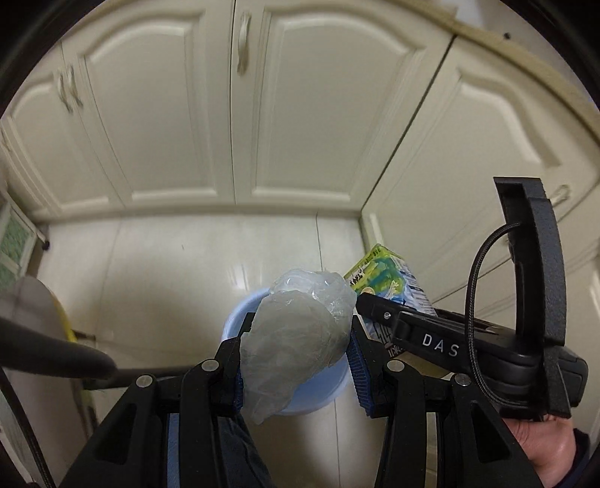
nearer the camera, the spot at pixel <278, 375> or the spot at pixel <274, 462> = spot at pixel <278, 375>
nearer the camera, the spot at pixel <342, 468> or the spot at pixel <472, 402> = spot at pixel <472, 402>
nearer the camera, the spot at pixel <183, 268> or the spot at pixel <168, 131> = spot at pixel <168, 131>
the spot at pixel <262, 129> camera depth (centimetres) = 50
real distance the spot at pixel <183, 268> to the spot at pixel <274, 462> (centimetres) = 59
the spot at pixel <168, 131> → the spot at pixel <472, 402> length (centimetres) = 64
estimated 3D distance, the spot at pixel <278, 375> to the spot at pixel <262, 129> (centimetres) = 55
